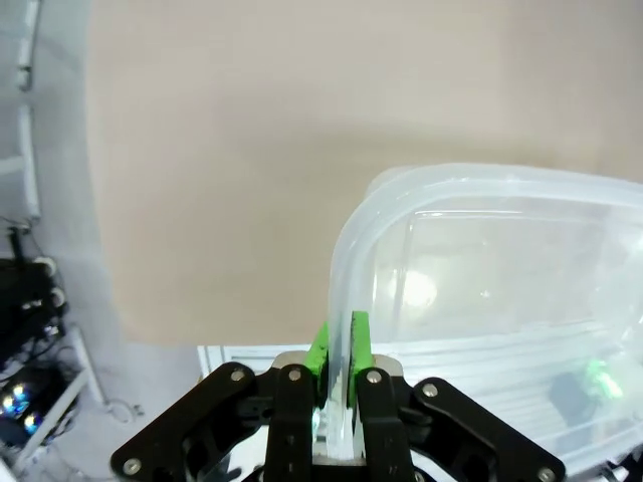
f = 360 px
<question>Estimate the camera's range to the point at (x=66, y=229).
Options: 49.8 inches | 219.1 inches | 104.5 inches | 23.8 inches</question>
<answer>49.8 inches</answer>
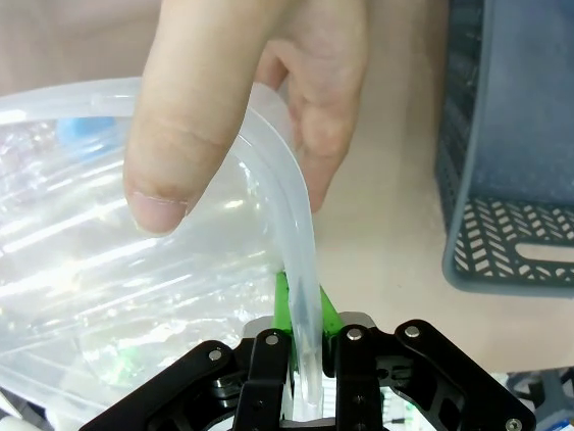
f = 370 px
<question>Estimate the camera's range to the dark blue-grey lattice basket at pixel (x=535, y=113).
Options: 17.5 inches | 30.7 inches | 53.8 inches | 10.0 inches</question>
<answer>10.0 inches</answer>
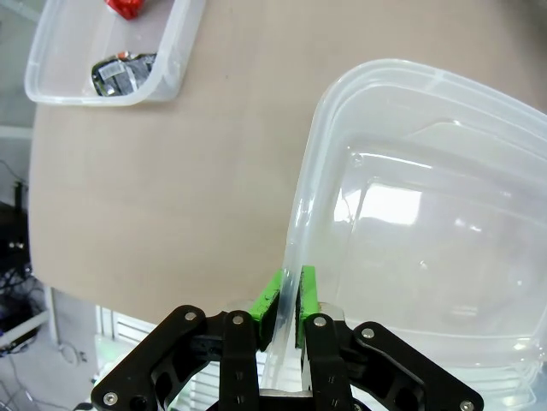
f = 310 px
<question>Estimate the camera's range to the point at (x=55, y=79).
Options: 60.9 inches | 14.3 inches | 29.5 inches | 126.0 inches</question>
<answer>14.3 inches</answer>
